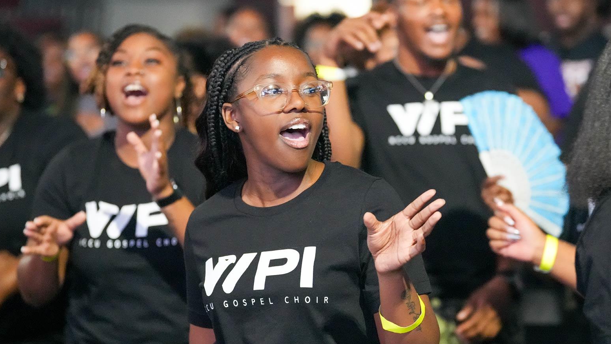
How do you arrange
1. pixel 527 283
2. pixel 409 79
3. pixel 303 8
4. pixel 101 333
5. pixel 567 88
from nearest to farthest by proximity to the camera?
pixel 101 333 → pixel 409 79 → pixel 527 283 → pixel 567 88 → pixel 303 8

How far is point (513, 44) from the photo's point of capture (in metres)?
6.41

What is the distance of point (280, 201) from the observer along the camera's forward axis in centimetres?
265

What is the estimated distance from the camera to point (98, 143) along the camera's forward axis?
11.9 ft

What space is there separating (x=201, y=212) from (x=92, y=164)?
37.6 inches

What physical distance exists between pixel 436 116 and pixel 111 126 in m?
2.56

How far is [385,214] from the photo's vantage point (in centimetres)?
243

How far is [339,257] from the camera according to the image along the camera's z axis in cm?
243

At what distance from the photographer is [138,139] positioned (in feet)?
10.8

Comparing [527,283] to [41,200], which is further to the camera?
[527,283]

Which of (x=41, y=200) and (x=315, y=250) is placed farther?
(x=41, y=200)

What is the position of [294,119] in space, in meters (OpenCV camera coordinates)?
(-0.03, -0.16, 2.57)

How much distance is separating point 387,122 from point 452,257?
2.15 ft

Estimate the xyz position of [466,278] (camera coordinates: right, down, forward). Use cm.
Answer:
(70, 46, 377)

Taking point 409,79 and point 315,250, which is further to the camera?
point 409,79

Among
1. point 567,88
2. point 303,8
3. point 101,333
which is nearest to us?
point 101,333

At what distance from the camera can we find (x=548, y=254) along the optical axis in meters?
3.10

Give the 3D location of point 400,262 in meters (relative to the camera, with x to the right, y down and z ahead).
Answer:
(0.24, 0.23, 2.18)

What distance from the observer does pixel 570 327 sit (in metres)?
4.84

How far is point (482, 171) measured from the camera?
3807mm

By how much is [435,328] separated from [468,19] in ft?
22.6

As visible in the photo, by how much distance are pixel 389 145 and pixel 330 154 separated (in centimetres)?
98

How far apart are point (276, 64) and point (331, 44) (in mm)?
1206
